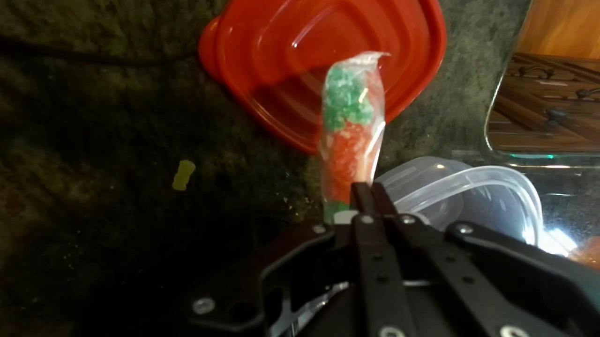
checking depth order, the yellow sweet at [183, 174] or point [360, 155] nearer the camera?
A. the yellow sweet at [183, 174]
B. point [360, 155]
B.
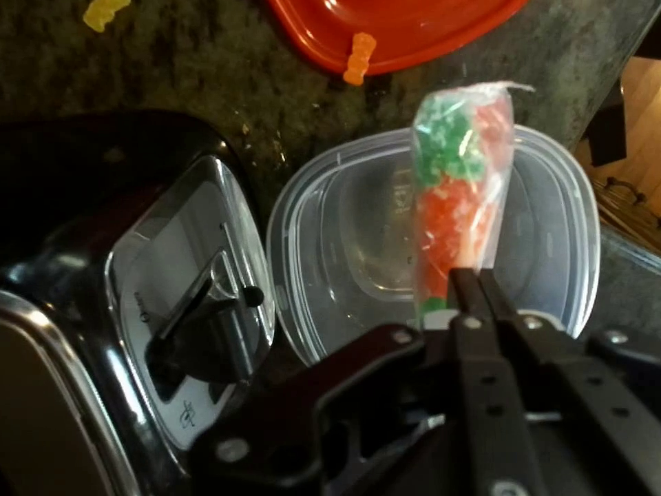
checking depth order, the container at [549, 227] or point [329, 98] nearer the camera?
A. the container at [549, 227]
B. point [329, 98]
A.
